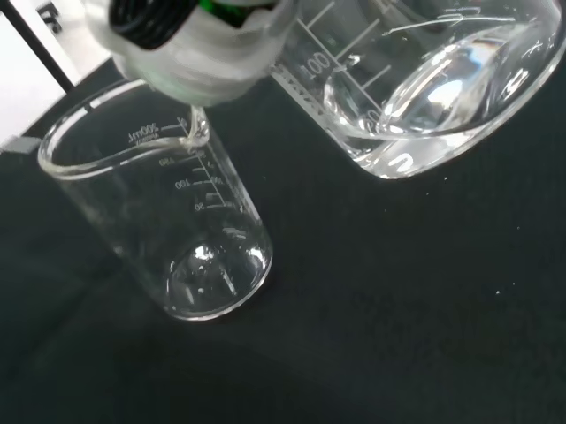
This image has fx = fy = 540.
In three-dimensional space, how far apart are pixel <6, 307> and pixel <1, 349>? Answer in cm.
3.2 cm.
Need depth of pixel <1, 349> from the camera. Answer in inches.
11.1 in.
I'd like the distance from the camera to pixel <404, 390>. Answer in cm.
19.4 cm.
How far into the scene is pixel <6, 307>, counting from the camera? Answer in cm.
30.8 cm.
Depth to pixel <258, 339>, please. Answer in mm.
231 mm.
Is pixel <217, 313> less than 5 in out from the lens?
No.
